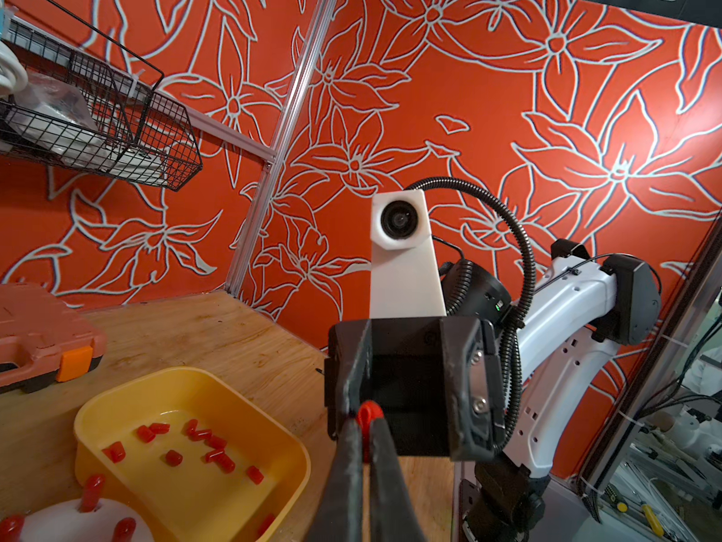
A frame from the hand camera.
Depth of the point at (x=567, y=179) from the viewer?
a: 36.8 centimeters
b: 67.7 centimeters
b
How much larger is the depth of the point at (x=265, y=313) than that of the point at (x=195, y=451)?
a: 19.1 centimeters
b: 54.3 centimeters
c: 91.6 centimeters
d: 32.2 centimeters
b
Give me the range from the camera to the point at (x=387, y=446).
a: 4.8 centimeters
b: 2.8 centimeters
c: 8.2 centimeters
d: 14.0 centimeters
c
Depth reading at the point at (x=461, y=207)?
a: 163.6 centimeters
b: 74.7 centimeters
b
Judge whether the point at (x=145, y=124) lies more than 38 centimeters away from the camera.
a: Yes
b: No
a
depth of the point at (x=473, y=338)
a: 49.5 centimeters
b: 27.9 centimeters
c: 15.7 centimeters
c
